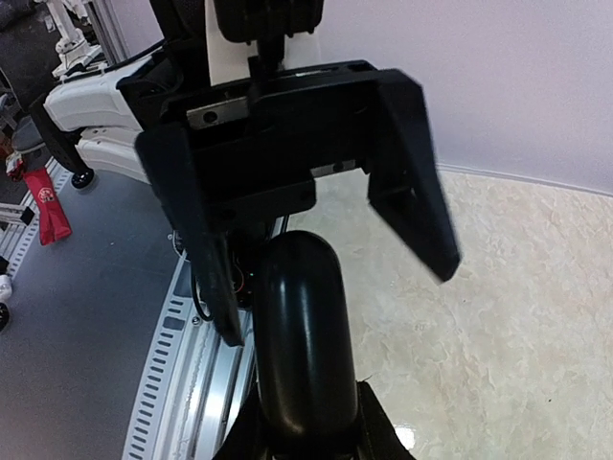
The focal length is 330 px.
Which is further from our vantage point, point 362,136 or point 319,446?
point 362,136

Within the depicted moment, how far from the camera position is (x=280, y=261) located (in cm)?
8.3

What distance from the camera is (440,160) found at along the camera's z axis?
52.5 cm

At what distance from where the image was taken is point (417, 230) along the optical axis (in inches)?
4.82

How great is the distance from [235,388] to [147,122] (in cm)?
27.9

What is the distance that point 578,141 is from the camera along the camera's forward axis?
423 mm

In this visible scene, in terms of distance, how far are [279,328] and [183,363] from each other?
0.324 metres

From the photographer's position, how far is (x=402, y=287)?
37.8 cm

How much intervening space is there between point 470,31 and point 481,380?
432 millimetres

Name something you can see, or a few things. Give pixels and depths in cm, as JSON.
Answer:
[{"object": "glossy black pebble-shaped charging case", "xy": [302, 327], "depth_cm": 7.4}]

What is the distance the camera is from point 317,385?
0.230 feet

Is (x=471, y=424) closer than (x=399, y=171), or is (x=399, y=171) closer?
(x=399, y=171)

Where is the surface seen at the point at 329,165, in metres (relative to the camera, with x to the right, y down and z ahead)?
(0.011, -0.031, 0.159)

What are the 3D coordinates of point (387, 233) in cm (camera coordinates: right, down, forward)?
(10.4, 0.6, 42.1)

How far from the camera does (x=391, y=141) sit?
12.6 centimetres

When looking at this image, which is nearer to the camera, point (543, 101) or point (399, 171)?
point (399, 171)

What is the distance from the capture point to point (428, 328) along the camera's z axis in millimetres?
347

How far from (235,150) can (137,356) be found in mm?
329
